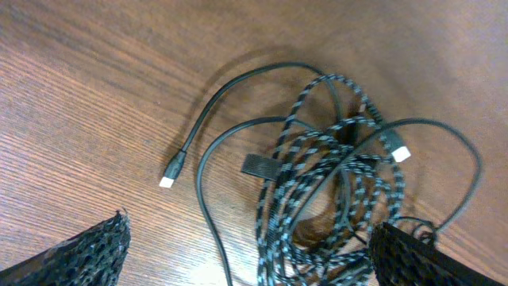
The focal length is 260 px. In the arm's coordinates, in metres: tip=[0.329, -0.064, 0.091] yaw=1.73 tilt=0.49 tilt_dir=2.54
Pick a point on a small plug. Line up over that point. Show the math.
Small plug: pixel (175, 165)
Where the gripper would land: (205, 175)
Offset right in the picture ~ -0.021 m
Offset up in the picture ~ 0.009 m
Picture right, in the arm's axes = (cos(yaw), sin(yaw)) = (cos(1.73), sin(1.73)) = (-0.159, 0.987)
Picture up, in the arm's axes = (-sin(yaw), cos(yaw)) = (-0.987, -0.159)
Move = offset right * picture right + offset up * picture up = -0.021 * (-0.159, 0.987) + 0.009 * (-0.987, -0.159) = (-0.006, -0.022) m
Goal = tip + move = (0.329, -0.064) + (-0.006, -0.022) = (0.323, -0.086) m
Distance to move = sqrt((-0.006)**2 + (-0.022)**2) = 0.023 m
Lined up before moving (within 0.02 m)? 0.023 >= 0.02, so no
